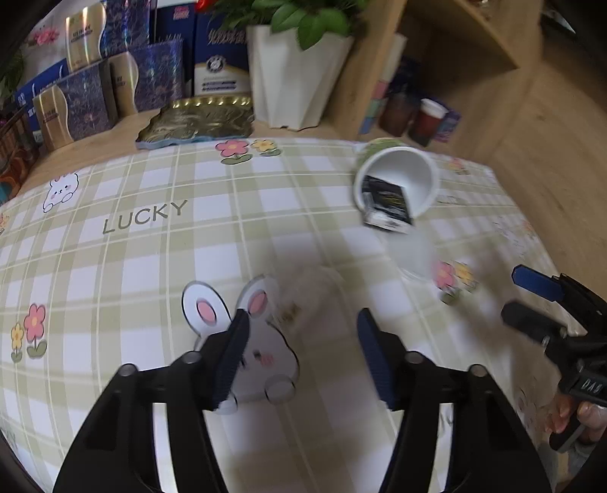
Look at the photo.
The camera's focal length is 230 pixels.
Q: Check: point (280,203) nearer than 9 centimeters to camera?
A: No.
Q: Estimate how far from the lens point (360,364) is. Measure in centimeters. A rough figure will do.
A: 15
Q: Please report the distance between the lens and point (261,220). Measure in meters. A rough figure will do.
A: 0.21
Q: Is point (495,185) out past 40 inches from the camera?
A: No.
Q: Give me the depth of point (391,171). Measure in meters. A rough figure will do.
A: 0.22
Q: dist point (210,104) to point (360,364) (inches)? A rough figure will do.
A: 21
